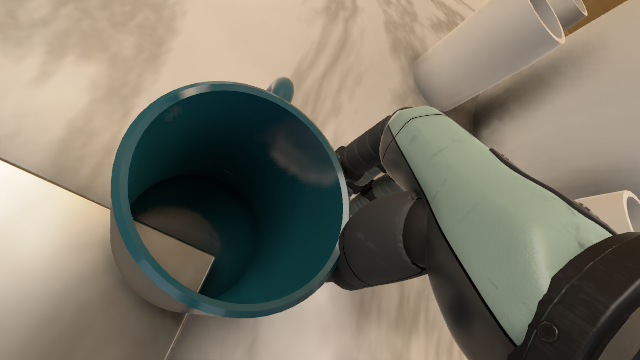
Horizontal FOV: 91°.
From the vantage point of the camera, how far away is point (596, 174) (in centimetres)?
30.7

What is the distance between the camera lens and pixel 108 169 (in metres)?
0.174

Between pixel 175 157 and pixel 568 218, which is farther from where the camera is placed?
pixel 175 157

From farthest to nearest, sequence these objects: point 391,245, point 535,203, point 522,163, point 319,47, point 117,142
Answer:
point 522,163 → point 319,47 → point 117,142 → point 391,245 → point 535,203

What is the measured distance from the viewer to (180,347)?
16.5 centimetres

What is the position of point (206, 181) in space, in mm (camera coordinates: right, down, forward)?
(-70, 1, 196)

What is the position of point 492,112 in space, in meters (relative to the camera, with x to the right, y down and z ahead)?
(0.216, -0.084, 0.396)

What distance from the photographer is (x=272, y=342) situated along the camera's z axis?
0.628 ft

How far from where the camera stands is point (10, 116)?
0.519 ft

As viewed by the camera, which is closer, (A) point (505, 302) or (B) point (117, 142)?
(A) point (505, 302)

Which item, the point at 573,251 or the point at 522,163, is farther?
the point at 522,163

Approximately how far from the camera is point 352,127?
0.967ft

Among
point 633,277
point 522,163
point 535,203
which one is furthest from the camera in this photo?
point 522,163

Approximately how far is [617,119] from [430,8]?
0.978 ft

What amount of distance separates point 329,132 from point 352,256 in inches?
6.97

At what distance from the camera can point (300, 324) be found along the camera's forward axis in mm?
205

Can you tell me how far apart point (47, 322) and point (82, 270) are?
2.1 centimetres

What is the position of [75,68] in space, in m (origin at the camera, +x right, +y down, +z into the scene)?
(-0.140, -0.064, 0.182)

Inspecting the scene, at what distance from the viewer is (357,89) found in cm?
31.8

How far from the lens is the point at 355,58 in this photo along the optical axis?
0.333m

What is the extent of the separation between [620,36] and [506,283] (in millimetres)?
378

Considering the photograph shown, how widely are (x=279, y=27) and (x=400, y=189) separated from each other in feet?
0.622

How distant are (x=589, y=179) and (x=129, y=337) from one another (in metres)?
0.394
